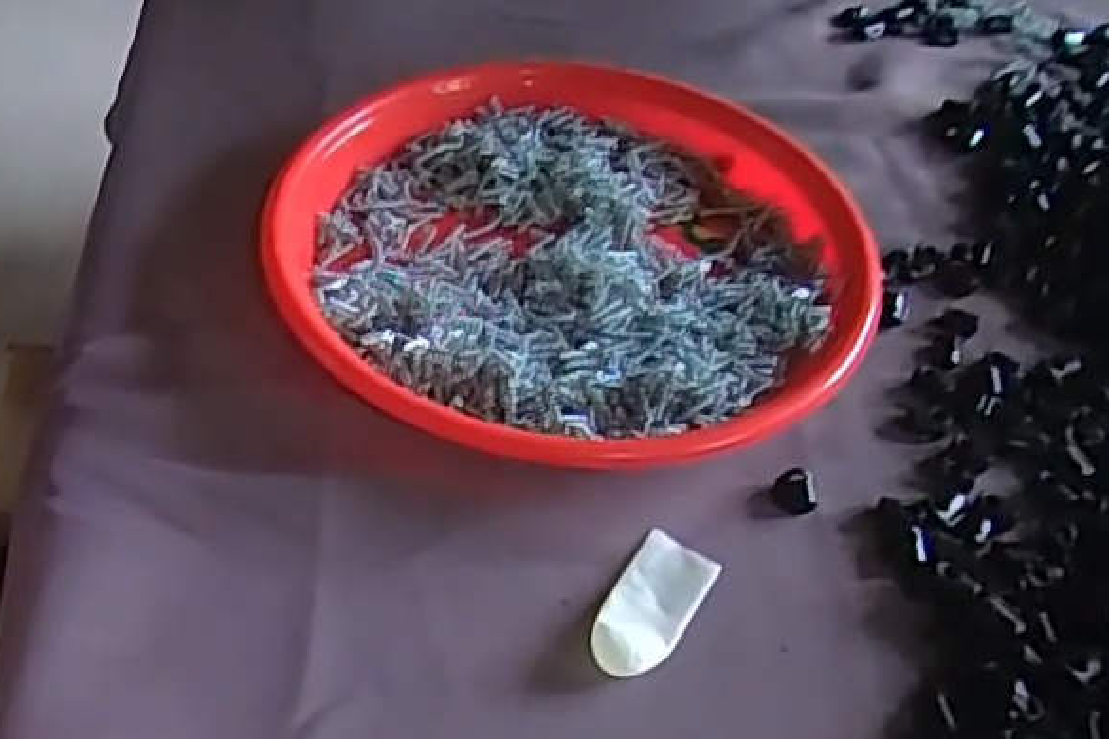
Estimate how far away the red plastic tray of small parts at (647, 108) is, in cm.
46.0
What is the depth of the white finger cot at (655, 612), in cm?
35.8
